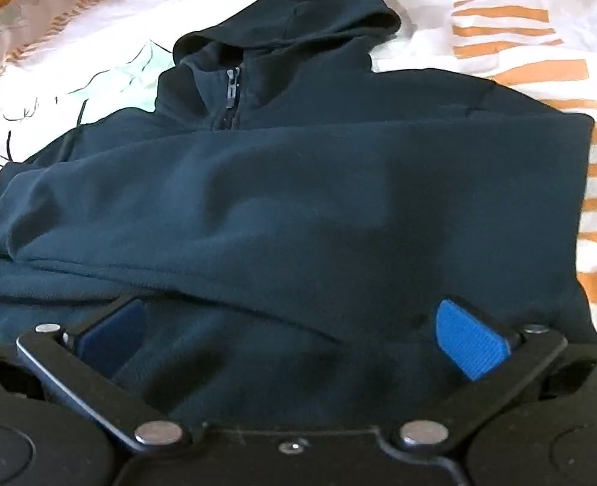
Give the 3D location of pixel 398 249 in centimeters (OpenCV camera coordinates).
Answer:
(4.3, 0.3, 18.8)

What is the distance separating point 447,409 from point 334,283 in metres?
0.12

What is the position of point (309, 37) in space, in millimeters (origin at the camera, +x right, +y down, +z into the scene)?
(10, -173, 352)

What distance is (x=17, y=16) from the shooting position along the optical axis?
82.1 cm

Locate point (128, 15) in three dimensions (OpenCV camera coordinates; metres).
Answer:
(-0.309, -0.403, 0.691)

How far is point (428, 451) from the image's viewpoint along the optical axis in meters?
0.06

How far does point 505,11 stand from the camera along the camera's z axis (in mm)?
349

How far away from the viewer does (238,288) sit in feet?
0.60

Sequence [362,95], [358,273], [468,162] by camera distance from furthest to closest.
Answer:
[362,95], [468,162], [358,273]

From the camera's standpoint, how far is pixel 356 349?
0.17 m

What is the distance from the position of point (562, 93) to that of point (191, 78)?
0.30 meters

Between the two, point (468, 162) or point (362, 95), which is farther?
point (362, 95)

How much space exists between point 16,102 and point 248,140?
516 millimetres

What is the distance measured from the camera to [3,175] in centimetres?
35.7

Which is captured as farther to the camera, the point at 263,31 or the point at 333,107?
the point at 263,31

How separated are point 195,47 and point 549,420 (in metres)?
0.46

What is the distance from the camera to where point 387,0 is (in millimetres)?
426

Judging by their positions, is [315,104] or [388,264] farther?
[315,104]

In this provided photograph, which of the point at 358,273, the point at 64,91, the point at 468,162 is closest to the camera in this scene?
the point at 358,273

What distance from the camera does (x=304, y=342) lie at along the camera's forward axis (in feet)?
0.59

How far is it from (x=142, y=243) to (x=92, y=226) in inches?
2.37

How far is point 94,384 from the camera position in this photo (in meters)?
0.07

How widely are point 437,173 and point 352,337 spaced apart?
0.10 metres
